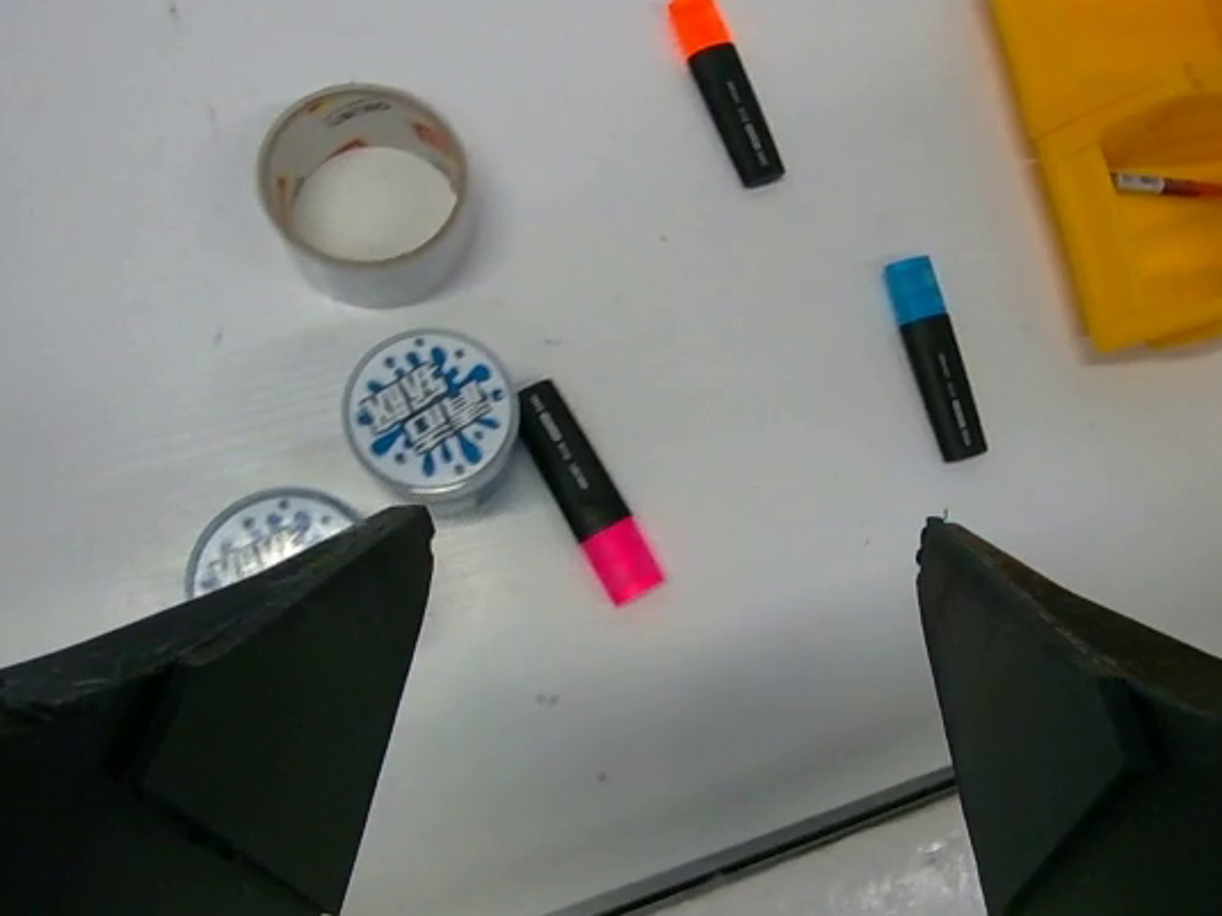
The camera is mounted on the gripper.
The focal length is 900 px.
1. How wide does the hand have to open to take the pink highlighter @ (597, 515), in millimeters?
roughly 26mm
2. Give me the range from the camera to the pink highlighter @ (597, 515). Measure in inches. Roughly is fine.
Approximately 15in.
